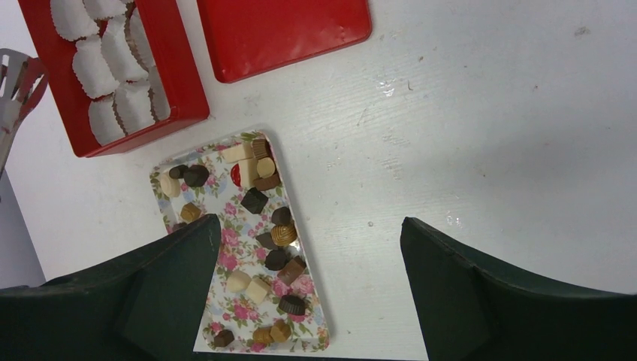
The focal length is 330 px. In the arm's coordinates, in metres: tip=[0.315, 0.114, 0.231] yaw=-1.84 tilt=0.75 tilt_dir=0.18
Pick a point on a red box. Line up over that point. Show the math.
Red box: pixel (179, 77)
Where the gripper would land: (391, 156)
Error right in the picture ≈ -0.249 m
Error up in the picture ≈ 0.089 m
Picture right, in the arm's axes = (cos(yaw), sin(yaw)) = (cos(-1.84), sin(-1.84)) = (-0.266, -0.964)
Picture up, in the arm's axes = (-sin(yaw), cos(yaw)) = (0.964, -0.266)
Move = error right * picture right + error up * picture up = -0.249 * (-0.266, -0.964) + 0.089 * (0.964, -0.266) = (0.152, 0.216) m
Goal = tip + move = (0.315, 0.114) + (0.152, 0.216) = (0.467, 0.330) m
Length of the move = sqrt(0.152^2 + 0.216^2) = 0.264 m
Already lined up (within 0.02 m)? 0.264 >= 0.02, so no
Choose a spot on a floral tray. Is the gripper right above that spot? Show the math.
Floral tray: pixel (230, 312)
Where the gripper would land: (391, 156)
Error right in the picture ≈ -0.223 m
Error up in the picture ≈ -0.244 m
Picture right, in the arm's axes = (cos(yaw), sin(yaw)) = (cos(-1.84), sin(-1.84)) = (-0.266, -0.964)
Picture up, in the arm's axes = (-sin(yaw), cos(yaw)) = (0.964, -0.266)
Move = error right * picture right + error up * picture up = -0.223 * (-0.266, -0.964) + (-0.244) * (0.964, -0.266) = (-0.176, 0.280) m
Goal = tip + move = (0.315, 0.114) + (-0.176, 0.280) = (0.139, 0.394) m
Length of the move = sqrt((-0.176)^2 + 0.280^2) = 0.331 m
Lined up (within 0.02 m)? 0.331 >= 0.02, so no
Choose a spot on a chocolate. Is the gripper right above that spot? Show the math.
Chocolate: pixel (293, 270)
Where the gripper would land: (391, 156)
Error right in the picture ≈ -0.110 m
Error up in the picture ≈ -0.146 m
Picture right, in the arm's axes = (cos(yaw), sin(yaw)) = (cos(-1.84), sin(-1.84)) = (-0.266, -0.964)
Picture up, in the arm's axes = (-sin(yaw), cos(yaw)) = (0.964, -0.266)
Move = error right * picture right + error up * picture up = -0.110 * (-0.266, -0.964) + (-0.146) * (0.964, -0.266) = (-0.111, 0.145) m
Goal = tip + move = (0.315, 0.114) + (-0.111, 0.145) = (0.204, 0.259) m
Length of the move = sqrt((-0.111)^2 + 0.145^2) = 0.183 m
Lined up (within 0.02 m)? 0.183 >= 0.02, so no
